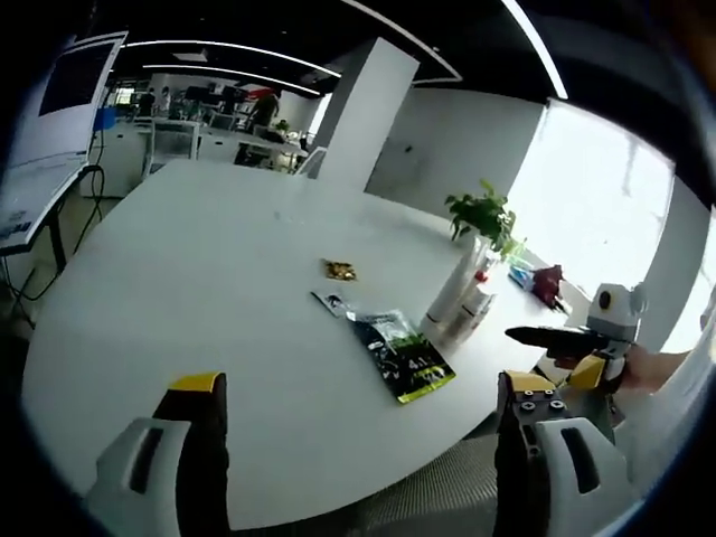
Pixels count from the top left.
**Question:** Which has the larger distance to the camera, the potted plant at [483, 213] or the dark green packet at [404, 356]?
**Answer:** The potted plant is farther.

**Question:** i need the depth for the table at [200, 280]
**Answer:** I'd estimate 288 millimetres.

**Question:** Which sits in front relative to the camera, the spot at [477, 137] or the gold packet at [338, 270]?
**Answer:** The gold packet at [338, 270] is nearer.

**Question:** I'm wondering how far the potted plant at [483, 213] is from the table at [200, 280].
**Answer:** Somewhere around 1071 millimetres.

